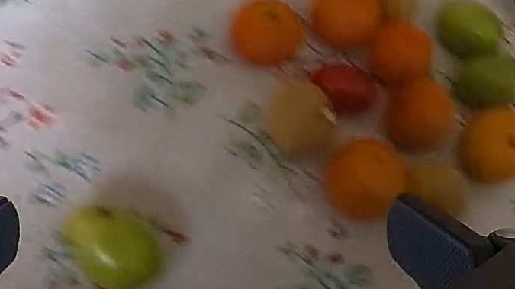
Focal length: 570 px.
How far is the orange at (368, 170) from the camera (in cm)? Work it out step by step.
True size ≈ 3.3 cm
Edges: (337, 210), (390, 145)
Size in the image = √((390 - 337)² + (210 - 145)²) = 84 px
Depth = focal length × true size / size in the image = 570 × 3.3 / 84 = 22.4 cm
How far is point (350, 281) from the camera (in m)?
0.210
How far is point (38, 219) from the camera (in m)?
0.210
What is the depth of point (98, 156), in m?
0.226
